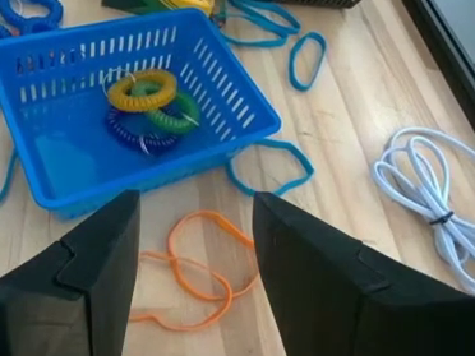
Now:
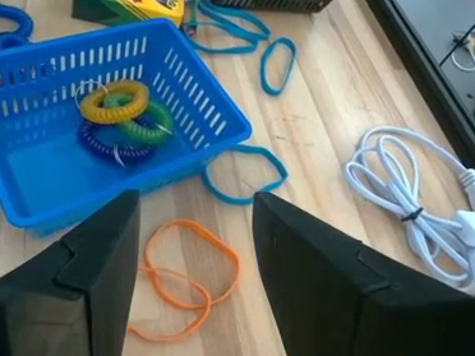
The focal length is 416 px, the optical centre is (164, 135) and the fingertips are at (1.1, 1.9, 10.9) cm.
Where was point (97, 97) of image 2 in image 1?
[125, 85]
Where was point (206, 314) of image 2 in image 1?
[227, 306]
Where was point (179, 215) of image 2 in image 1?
[202, 205]
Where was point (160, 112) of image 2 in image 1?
[187, 103]
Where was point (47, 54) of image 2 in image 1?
[77, 40]
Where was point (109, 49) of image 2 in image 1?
[139, 37]
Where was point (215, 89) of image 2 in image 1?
[244, 82]
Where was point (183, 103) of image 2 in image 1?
[210, 95]
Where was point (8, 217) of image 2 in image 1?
[35, 198]
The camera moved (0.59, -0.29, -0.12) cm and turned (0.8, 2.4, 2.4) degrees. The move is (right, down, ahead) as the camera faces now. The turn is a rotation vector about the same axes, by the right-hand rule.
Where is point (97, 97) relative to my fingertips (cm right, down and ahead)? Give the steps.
In image 1: (125, 85)
Lens distortion: small
With the camera's turn undone = (125, 85) rotated by (-0.8, -2.4, -2.4) degrees = (105, 93)
Parallax in x = 105 − 97 = 8 px, too small to triangulate
Estimated depth ≈ 29.8 cm
Right of the camera = (x − centre x) × depth / focal length = (97 − 164) × 29.8 / 416 = -4.8 cm
Down from the camera = (y − centre y) × depth / focal length = (97 − 135) × 29.8 / 416 = -2.7 cm
From the fingertips = (right, down, depth) − fingertips = (-4.8, -2.7, 29.8) − (1.1, 1.9, 10.9) = (-5.9, -4.6, 18.9) cm
Between the fingers? no
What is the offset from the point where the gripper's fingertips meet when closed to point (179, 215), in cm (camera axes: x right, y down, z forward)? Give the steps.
In image 1: (202, 205)
Lens distortion: small
With the camera's turn undone = (202, 205) rotated by (-0.8, -2.4, -2.4) degrees = (188, 209)
Parallax in x = 188 − 179 = 9 px, too small to triangulate
Estimated depth ≈ 28.0 cm
Right of the camera = (x − centre x) × depth / focal length = (179 − 164) × 28.0 / 416 = 1.0 cm
Down from the camera = (y − centre y) × depth / focal length = (215 − 135) × 28.0 / 416 = 5.4 cm
From the fingertips = (right, down, depth) − fingertips = (1.0, 5.4, 28.0) − (1.1, 1.9, 10.9) = (-0.1, 3.5, 17.1) cm
Between the fingers? no
